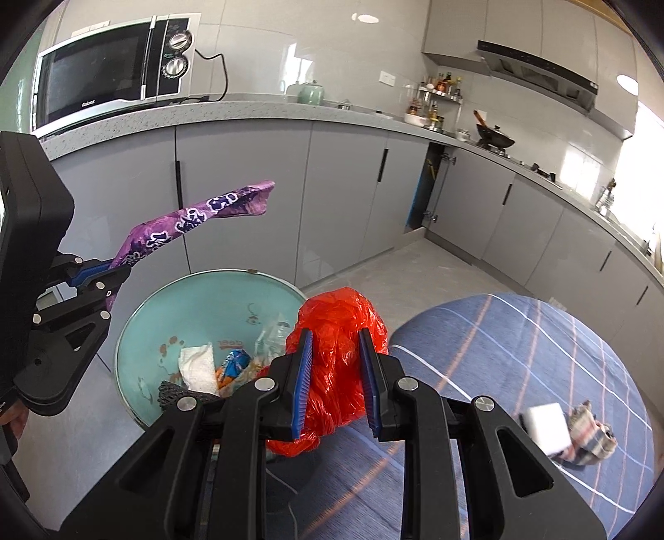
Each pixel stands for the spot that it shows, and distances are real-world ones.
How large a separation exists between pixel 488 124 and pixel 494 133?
426 millimetres

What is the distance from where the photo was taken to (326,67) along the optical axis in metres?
1.123

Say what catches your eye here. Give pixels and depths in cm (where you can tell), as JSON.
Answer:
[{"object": "plaid cloth", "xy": [589, 436]}, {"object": "white block", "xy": [545, 428]}, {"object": "blue checked cloth", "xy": [518, 357], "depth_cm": 23.4}, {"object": "microwave", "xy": [111, 71]}, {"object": "bin", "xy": [198, 299], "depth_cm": 30.4}, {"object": "crumpled red plastic bag", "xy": [336, 316], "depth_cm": 12.4}]

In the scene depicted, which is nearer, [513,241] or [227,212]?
[227,212]

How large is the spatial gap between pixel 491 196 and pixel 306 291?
1323mm

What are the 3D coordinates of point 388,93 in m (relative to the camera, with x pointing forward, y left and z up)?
(1.526, -0.412, 1.321)

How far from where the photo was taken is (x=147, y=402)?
19.5cm

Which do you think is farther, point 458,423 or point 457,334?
point 457,334

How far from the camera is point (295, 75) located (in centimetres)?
105.0

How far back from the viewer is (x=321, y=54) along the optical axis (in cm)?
104.1

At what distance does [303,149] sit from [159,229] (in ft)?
2.093

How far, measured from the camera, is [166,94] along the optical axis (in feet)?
1.403

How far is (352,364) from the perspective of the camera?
0.108 metres

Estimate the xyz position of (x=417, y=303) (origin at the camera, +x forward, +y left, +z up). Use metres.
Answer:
(1.260, -0.435, -0.157)

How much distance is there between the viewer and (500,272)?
1.527 metres

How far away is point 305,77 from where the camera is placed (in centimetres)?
109.0

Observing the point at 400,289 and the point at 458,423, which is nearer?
the point at 458,423

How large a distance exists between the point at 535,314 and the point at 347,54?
1635 mm
